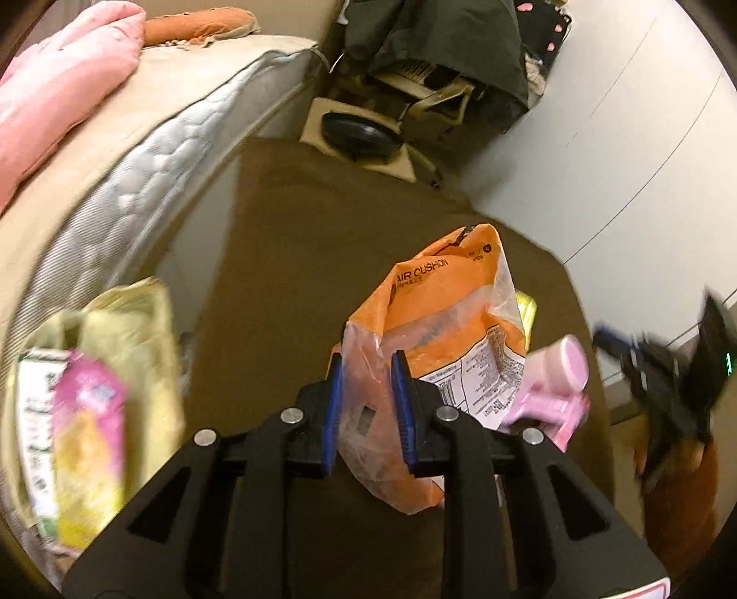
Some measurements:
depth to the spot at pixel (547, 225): 817 mm
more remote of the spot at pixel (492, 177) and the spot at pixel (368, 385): The spot at pixel (492, 177)
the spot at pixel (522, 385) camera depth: 211 mm
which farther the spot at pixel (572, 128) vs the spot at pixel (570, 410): The spot at pixel (572, 128)
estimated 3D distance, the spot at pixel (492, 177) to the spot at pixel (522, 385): 1306 mm
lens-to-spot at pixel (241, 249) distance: 190 mm
